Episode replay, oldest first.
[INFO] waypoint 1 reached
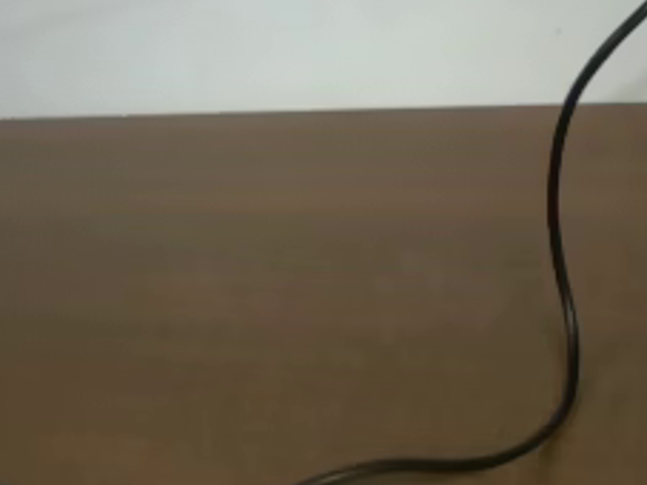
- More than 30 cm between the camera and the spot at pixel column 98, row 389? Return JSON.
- {"result": true}
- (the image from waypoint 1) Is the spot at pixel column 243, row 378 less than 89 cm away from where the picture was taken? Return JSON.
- {"result": true}
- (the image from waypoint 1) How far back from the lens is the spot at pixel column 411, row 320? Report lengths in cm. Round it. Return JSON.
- {"result_cm": 43}
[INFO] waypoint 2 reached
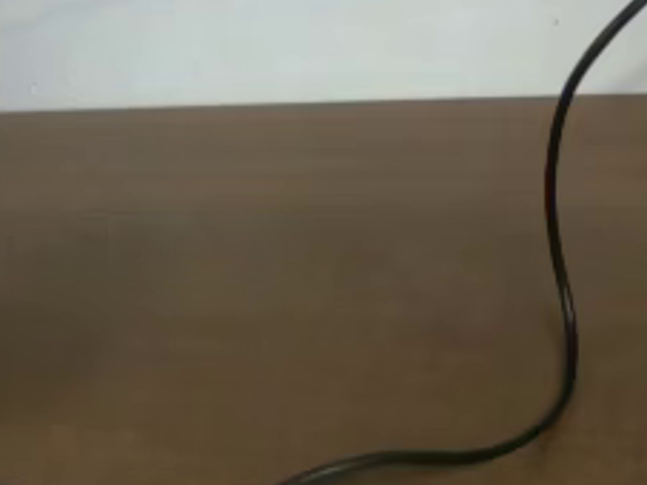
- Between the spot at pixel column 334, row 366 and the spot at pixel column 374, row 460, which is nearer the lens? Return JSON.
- {"result": "spot at pixel column 374, row 460"}
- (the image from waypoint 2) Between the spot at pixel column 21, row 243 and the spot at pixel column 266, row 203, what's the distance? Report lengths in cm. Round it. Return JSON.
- {"result_cm": 14}
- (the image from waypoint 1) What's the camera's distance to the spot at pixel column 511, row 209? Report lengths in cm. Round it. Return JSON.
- {"result_cm": 50}
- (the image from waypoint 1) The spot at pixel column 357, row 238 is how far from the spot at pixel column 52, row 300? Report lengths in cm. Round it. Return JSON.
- {"result_cm": 16}
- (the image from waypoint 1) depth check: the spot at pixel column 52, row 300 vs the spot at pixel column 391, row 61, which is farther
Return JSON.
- {"result": "spot at pixel column 391, row 61"}
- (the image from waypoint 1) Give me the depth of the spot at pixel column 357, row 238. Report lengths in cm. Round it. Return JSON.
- {"result_cm": 51}
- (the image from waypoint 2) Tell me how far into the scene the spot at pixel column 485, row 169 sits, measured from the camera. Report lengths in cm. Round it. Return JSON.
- {"result_cm": 53}
